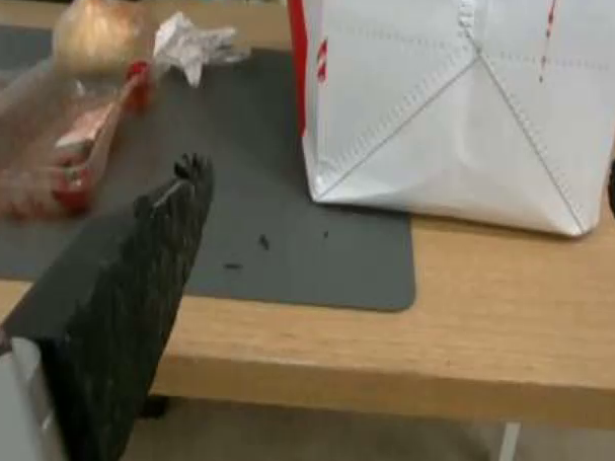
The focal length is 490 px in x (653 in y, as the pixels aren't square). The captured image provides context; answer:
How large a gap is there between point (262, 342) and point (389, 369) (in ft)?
0.23

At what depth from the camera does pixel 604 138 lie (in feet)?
1.01

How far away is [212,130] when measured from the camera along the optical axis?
458mm

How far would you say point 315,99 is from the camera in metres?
0.35

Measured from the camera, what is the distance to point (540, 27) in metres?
0.29

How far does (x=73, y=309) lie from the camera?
80 mm

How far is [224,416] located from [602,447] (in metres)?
0.98

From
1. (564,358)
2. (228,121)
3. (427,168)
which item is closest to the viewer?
(564,358)

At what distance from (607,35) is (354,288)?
0.661 ft

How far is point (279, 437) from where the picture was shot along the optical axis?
1.30 meters

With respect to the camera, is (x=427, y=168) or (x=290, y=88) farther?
(x=290, y=88)

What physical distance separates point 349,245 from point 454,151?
86 millimetres

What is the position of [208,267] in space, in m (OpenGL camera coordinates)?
(-0.060, -0.017, -0.318)

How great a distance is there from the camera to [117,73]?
1.790ft

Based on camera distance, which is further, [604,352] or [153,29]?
[153,29]

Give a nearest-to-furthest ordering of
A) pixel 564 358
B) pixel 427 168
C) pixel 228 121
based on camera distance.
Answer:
pixel 564 358
pixel 427 168
pixel 228 121

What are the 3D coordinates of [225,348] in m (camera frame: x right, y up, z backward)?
(-0.042, -0.047, -0.277)

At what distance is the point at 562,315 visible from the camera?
0.29 metres

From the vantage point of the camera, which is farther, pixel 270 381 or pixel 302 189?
pixel 302 189

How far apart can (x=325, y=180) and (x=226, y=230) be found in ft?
0.24

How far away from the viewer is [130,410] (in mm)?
93

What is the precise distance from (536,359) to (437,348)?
0.06 meters

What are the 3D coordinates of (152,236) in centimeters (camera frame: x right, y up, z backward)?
(-2.9, -0.1, -10.0)
